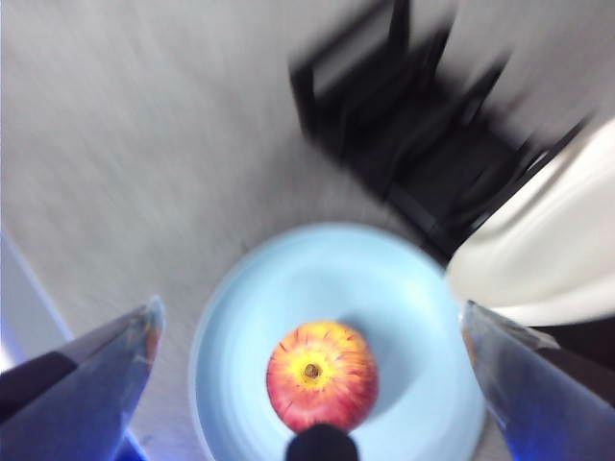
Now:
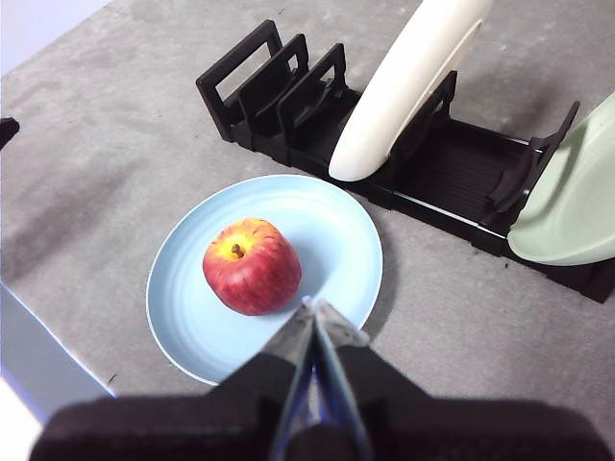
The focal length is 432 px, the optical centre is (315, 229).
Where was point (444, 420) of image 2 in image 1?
on the gripper
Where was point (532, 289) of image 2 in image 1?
out of view
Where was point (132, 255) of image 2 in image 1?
[178, 280]
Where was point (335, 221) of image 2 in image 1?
[431, 313]
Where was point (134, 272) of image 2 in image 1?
[178, 304]
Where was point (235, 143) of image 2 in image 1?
[318, 147]
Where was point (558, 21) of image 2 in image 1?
out of view
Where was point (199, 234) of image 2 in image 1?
[260, 284]
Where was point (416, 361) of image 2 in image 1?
out of view
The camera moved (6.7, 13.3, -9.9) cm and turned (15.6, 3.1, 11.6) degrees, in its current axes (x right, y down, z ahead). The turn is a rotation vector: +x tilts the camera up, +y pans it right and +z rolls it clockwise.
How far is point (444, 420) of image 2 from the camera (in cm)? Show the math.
In image 1: it moves with the camera, so can't triangulate
Depth by eye ~ 5.5 cm
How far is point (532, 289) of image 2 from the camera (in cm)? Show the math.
In image 1: out of view, so can't triangulate
Depth by eye ~ 33.2 cm
